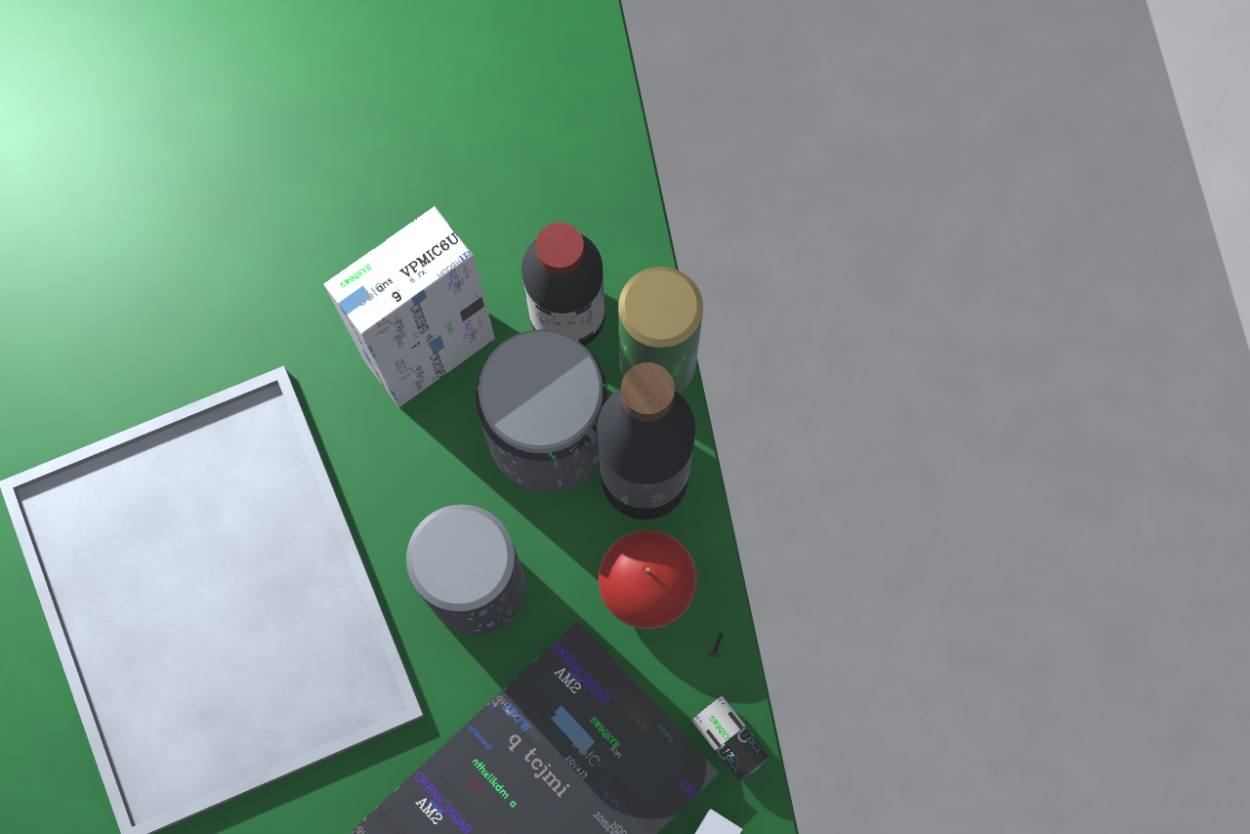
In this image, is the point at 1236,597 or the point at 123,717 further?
the point at 1236,597

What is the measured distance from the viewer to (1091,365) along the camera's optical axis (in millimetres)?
1870

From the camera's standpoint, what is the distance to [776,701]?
1784 millimetres

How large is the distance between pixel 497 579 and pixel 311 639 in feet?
0.590

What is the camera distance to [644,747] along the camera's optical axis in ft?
3.722

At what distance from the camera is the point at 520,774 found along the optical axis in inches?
44.51

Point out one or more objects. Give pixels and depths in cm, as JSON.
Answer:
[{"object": "tray", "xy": [208, 604], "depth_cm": 117.7}, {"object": "jar", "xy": [542, 409], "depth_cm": 108.7}]

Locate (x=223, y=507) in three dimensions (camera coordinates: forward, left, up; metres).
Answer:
(1.193, 0.274, -0.062)

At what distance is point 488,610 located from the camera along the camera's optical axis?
1.086m

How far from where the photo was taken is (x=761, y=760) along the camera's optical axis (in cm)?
112.9

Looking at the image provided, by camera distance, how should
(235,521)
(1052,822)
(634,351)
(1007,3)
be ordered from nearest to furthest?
(634,351)
(235,521)
(1052,822)
(1007,3)

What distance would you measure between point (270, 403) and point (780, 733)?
769 mm

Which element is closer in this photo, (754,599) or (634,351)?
(634,351)

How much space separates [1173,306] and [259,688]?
1144 millimetres

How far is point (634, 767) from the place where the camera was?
3.712ft

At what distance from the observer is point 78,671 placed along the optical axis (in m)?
1.160

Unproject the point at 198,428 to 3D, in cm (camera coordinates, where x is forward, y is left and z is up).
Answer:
(120.7, 29.4, -0.8)
